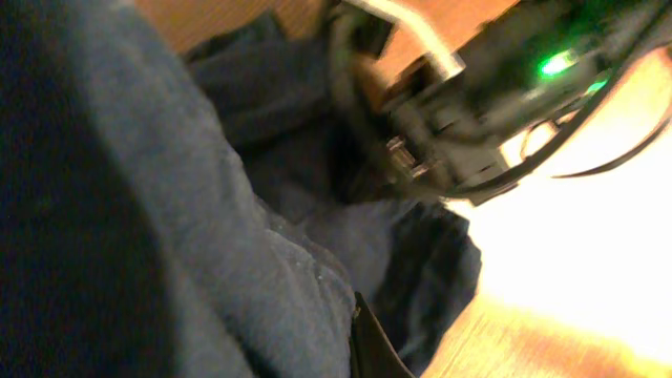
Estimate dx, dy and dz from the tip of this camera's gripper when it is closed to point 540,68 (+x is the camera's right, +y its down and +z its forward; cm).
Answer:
(9.0, -8.7, 5.2)

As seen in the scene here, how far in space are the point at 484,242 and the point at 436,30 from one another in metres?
0.17

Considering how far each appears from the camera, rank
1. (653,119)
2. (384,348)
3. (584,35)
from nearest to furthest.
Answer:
1. (384,348)
2. (584,35)
3. (653,119)

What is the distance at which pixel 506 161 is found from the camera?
6.19 inches

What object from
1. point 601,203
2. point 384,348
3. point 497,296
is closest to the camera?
point 384,348

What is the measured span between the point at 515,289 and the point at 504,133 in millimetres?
167

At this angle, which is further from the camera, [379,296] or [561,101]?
[379,296]

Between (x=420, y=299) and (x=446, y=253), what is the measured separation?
0.128 ft

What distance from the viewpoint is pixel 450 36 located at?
0.900ft

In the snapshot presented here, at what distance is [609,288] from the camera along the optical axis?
1.005ft

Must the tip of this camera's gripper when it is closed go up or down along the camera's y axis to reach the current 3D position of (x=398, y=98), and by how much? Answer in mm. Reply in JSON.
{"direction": "up", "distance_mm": 78}

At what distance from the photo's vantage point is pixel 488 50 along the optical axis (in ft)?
0.51

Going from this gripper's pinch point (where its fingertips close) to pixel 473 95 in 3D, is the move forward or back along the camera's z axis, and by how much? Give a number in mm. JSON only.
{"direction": "forward", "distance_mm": 63}

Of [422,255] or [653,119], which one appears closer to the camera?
[422,255]

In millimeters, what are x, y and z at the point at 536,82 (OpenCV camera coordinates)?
(89, -48, 151)

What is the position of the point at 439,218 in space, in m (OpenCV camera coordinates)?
(0.077, 0.022, 0.258)

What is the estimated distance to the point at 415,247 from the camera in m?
0.25

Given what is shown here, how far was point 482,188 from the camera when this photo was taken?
0.530 ft

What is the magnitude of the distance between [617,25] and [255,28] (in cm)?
19.9

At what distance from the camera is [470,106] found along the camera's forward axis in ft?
0.52

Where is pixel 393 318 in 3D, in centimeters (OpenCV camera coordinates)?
(3.9, 9.0, 23.9)

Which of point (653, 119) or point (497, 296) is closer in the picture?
point (497, 296)

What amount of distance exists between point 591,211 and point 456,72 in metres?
0.24

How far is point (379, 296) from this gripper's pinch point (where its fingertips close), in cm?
15.4

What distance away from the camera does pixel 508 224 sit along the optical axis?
279 mm

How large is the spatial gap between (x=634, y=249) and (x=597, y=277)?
0.05 meters

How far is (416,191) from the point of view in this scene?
0.18 meters
